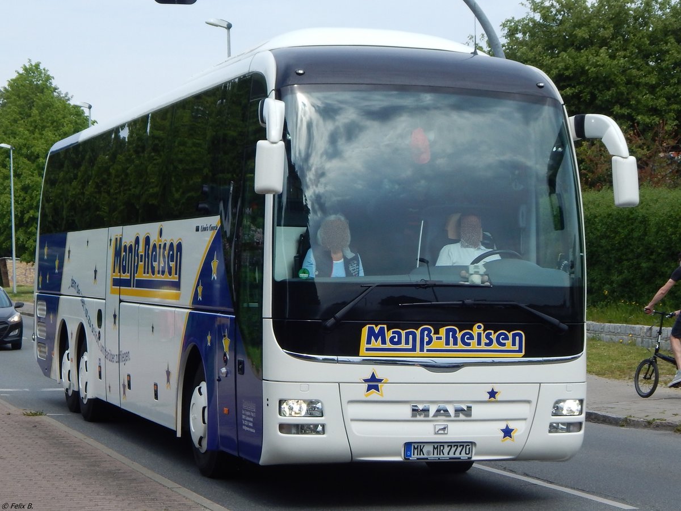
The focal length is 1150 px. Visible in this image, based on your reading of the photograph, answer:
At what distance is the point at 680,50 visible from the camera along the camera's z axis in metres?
43.9

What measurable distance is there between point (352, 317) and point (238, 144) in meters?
1.83

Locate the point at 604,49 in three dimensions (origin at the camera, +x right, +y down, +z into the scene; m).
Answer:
(9.98, -7.79, 43.59)

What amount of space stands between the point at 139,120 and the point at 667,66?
1393 inches

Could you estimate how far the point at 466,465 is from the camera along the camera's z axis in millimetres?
9945

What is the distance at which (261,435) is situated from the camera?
788 cm

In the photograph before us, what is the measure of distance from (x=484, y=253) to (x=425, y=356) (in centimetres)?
84

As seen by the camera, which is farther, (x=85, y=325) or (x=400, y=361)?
(x=85, y=325)

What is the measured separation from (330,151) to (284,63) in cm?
76

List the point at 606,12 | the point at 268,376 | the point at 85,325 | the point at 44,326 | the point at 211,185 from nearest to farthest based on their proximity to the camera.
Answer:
the point at 268,376 < the point at 211,185 < the point at 85,325 < the point at 44,326 < the point at 606,12

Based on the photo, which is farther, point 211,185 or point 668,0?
point 668,0

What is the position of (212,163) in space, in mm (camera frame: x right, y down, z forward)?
(-1043, -747, 9383)

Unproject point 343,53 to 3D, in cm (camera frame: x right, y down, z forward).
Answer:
(2, -148, 845)

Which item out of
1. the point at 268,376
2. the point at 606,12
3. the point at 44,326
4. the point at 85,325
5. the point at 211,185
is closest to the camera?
the point at 268,376

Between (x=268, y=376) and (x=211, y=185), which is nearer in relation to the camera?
(x=268, y=376)

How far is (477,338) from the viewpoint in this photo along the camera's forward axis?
7961mm

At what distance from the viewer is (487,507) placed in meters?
8.33

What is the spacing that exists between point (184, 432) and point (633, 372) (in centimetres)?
1053

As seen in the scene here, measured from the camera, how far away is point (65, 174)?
610 inches

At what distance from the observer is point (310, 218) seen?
7.93 metres

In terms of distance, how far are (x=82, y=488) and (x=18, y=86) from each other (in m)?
63.4

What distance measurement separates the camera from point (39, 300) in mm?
16750

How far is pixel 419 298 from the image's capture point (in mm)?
7859
